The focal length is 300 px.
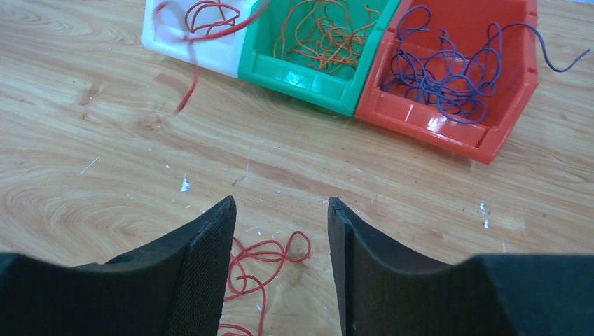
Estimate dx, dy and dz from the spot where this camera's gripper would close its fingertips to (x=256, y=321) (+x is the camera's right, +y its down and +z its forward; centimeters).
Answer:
(-2.0, 8.6, 5.4)

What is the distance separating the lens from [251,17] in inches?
10.91

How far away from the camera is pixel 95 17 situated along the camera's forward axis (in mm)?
404

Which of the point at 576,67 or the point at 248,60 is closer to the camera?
the point at 248,60

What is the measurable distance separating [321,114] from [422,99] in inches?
3.88

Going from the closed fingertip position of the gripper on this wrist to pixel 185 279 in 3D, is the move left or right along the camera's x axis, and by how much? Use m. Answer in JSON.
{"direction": "left", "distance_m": 0.022}

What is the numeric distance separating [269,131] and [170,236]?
0.21 m

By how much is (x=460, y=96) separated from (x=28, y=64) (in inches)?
18.92

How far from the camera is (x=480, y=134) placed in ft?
0.80

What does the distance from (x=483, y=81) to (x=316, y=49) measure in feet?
0.59

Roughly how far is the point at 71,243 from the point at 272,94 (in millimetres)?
223

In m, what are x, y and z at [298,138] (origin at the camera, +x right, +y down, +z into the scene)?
(0.004, -0.027, 0.291)

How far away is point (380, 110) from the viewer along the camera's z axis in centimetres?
26.2

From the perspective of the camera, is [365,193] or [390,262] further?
[365,193]

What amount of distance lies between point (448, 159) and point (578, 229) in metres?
0.11

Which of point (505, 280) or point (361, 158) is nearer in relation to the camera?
point (505, 280)

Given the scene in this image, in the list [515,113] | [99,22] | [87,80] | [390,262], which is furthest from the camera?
[99,22]

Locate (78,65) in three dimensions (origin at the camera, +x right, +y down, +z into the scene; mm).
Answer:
(-252, -118, 349)

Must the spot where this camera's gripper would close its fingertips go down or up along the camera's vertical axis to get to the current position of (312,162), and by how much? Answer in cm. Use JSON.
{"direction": "up", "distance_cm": 2.3}

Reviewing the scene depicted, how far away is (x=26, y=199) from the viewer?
0.25 m

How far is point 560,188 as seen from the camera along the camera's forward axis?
0.26m

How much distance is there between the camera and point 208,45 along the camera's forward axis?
30.2 cm

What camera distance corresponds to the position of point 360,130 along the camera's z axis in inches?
11.73

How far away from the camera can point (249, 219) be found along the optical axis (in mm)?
244

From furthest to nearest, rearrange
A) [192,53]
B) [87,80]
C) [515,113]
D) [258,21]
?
[87,80], [192,53], [258,21], [515,113]

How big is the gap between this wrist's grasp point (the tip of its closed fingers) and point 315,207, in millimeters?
105

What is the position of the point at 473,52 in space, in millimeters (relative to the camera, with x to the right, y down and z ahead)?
(204, -129, 339)
